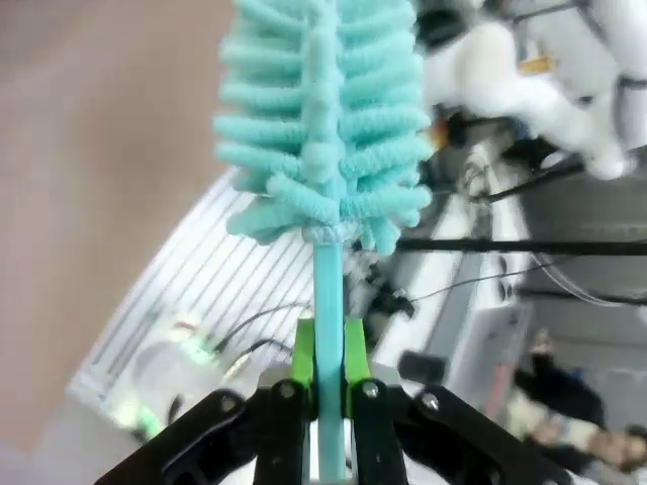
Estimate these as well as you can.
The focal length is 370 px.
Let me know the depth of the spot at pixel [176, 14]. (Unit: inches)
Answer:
Roughly 17.6 in.
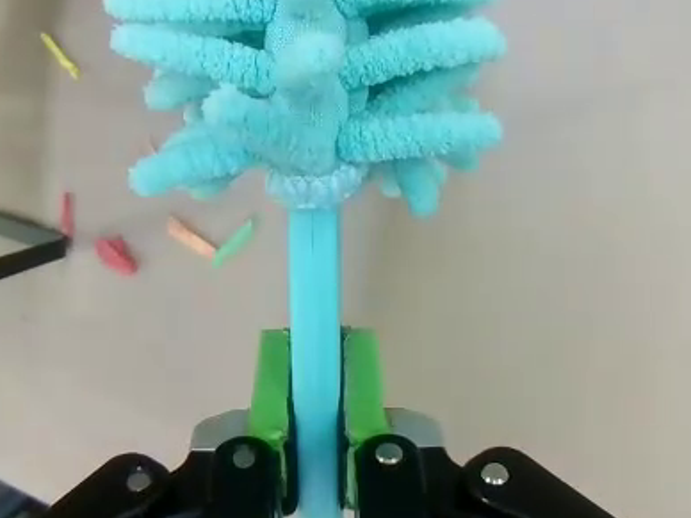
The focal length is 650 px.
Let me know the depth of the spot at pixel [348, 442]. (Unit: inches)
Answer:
Roughly 4.9 in.
